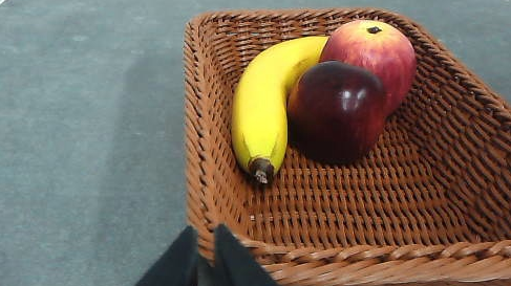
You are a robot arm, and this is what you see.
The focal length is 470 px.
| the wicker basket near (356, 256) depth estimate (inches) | 7.5 |
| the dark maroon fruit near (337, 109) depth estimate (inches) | 11.6 |
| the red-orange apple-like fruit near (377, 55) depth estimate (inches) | 13.0 |
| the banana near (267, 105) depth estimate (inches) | 12.4 |
